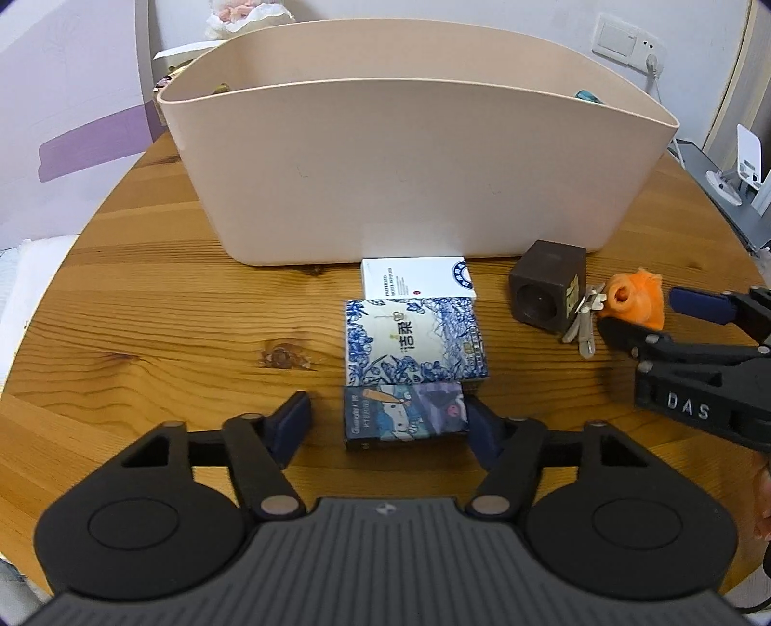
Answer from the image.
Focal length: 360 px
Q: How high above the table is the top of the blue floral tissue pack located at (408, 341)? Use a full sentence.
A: The top of the blue floral tissue pack located at (408, 341) is 2.3 centimetres above the table.
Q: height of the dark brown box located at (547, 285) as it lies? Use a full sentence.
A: In this pose, the height of the dark brown box located at (547, 285) is 4.0 centimetres.
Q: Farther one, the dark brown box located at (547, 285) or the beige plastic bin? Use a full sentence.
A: Checking the dark brown box located at (547, 285) against the beige plastic bin, the farther from the camera turns out to be the dark brown box.
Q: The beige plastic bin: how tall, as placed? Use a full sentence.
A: In this pose, the height of the beige plastic bin is 12.0 centimetres.
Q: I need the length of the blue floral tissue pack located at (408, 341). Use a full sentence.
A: Judging from the image, the blue floral tissue pack located at (408, 341) is about 6.2 centimetres long.
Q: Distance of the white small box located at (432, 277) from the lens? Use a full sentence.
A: The depth of the white small box located at (432, 277) is 19.4 centimetres.
